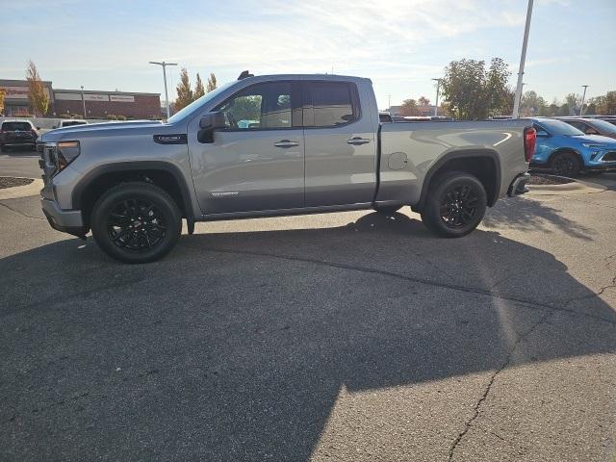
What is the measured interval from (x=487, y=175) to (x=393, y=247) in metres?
1.85

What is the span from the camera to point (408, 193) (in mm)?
5648

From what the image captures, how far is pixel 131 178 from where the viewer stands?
487 centimetres

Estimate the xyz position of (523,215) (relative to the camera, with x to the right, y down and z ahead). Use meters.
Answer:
(3.77, -0.28, 7.60)

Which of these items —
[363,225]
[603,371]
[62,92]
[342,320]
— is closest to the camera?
[603,371]

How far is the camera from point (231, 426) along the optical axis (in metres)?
2.35

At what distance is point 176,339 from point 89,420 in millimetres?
918

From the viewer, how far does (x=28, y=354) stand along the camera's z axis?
10.0ft

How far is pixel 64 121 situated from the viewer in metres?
18.6

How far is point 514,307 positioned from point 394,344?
1338mm

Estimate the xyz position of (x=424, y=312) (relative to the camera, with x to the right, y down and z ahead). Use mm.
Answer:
(1001, 696, 3713)

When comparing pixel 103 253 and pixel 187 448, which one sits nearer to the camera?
pixel 187 448

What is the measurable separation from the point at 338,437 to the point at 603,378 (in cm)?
183

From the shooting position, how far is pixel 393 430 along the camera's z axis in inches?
92.2

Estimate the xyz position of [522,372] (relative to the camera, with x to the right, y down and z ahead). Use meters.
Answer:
(1.42, 0.94, 2.87)

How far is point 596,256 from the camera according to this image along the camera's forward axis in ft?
17.4

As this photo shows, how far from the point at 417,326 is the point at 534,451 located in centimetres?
135

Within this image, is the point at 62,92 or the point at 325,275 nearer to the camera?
the point at 325,275

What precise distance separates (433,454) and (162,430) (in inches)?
56.1

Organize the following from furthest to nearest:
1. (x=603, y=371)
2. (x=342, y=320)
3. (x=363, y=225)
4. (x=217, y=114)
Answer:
(x=363, y=225)
(x=217, y=114)
(x=342, y=320)
(x=603, y=371)

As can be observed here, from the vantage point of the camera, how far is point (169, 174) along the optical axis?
4863mm

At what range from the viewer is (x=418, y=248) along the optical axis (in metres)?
5.49

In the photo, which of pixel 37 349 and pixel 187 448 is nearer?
pixel 187 448
